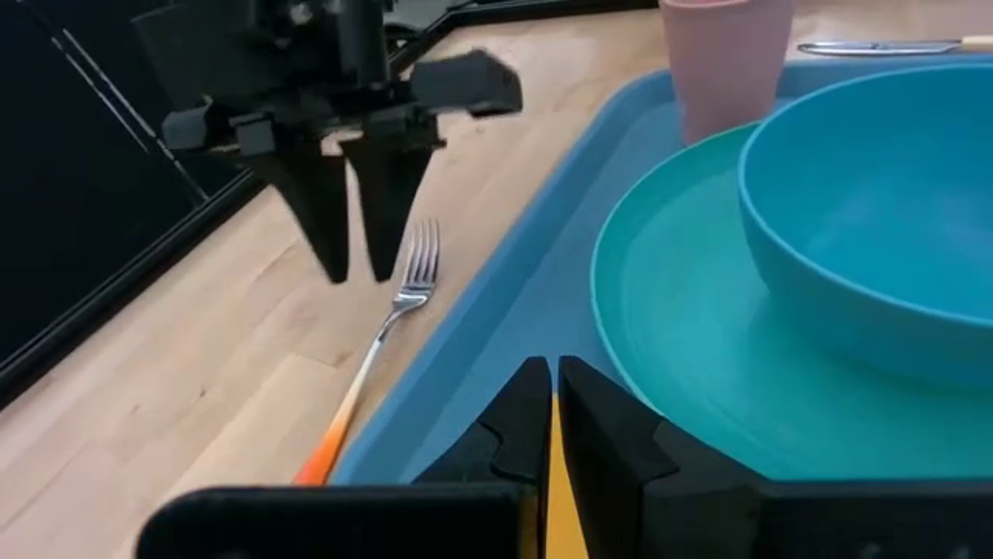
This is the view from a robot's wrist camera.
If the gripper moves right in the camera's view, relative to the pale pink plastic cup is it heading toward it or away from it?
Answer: toward it
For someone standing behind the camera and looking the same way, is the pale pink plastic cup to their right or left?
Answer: right
